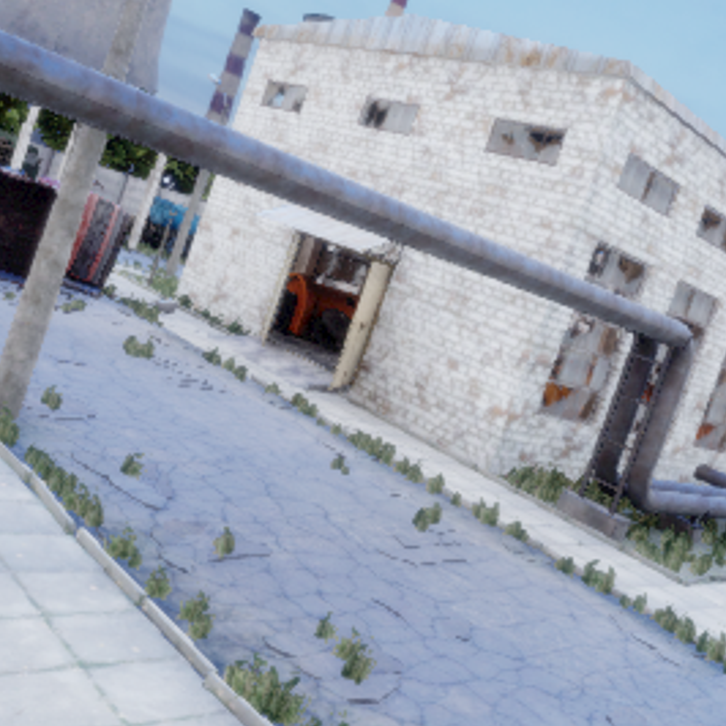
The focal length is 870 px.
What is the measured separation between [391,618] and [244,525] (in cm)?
304

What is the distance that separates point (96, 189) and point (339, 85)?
52.9m

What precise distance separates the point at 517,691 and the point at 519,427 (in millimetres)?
13185

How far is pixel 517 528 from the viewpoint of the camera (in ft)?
57.2

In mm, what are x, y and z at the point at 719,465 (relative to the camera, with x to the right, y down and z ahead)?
(13454, 3851, 30935)

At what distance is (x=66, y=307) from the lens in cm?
2724

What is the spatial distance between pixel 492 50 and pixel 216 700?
70.3 ft

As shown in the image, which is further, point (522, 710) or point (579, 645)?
point (579, 645)

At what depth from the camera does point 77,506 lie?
492 inches

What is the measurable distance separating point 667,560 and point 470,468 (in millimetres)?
5862

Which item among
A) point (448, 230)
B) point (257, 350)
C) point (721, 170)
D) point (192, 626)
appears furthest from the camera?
point (257, 350)

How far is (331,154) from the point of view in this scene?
31162mm

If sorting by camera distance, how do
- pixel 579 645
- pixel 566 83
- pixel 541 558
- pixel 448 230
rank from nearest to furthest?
pixel 579 645 < pixel 448 230 < pixel 541 558 < pixel 566 83

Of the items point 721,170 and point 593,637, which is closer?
point 593,637

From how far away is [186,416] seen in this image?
19.5 metres

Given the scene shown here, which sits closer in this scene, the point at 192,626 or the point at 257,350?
the point at 192,626

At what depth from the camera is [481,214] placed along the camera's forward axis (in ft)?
82.2

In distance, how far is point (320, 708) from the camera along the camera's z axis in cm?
917

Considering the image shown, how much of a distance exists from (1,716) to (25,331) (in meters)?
8.62

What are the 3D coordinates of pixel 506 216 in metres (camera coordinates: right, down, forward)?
(4.16, -4.15, 24.30)

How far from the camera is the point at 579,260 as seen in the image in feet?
75.0

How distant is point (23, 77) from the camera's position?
33.1 feet

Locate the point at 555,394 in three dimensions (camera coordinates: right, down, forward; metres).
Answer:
(6.75, 1.05, 29.43)
